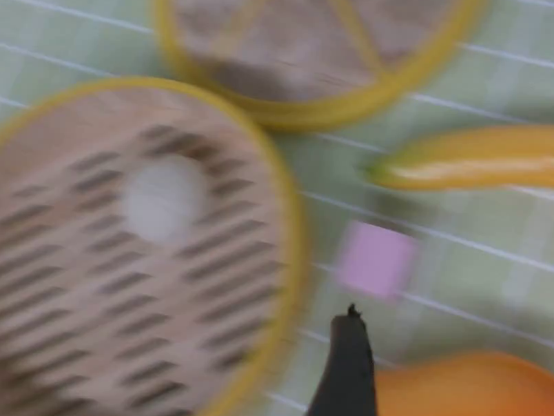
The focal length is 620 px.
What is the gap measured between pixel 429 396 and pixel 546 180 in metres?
0.135

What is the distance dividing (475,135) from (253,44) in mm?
148

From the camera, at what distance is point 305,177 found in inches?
15.58

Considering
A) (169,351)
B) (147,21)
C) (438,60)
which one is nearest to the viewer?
(169,351)

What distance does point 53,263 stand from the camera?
0.383 metres

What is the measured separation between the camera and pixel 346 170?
0.391 meters

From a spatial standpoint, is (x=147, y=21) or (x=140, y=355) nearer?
(x=140, y=355)

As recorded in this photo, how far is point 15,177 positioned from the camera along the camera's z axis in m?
0.389

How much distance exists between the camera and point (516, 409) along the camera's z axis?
0.926 ft

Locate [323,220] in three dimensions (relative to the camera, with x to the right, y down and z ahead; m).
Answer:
(0.029, 0.008, 0.385)

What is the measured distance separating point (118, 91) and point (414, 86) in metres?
0.177

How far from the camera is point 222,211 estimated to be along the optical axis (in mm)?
369

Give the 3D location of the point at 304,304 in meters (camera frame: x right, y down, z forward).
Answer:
(0.015, 0.054, 0.351)

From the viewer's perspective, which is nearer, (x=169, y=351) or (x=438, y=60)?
(x=169, y=351)

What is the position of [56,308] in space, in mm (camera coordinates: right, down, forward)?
(-131, 60, 371)

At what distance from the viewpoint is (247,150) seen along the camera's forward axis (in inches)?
14.48

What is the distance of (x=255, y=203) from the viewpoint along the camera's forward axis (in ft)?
1.185

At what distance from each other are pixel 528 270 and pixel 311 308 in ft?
0.406

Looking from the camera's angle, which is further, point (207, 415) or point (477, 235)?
point (477, 235)

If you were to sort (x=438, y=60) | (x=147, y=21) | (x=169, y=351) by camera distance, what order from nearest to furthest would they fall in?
1. (x=169, y=351)
2. (x=438, y=60)
3. (x=147, y=21)

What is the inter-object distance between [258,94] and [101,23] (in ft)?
0.520

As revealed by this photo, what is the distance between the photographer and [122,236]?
0.376 meters

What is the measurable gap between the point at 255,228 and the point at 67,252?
0.121 m
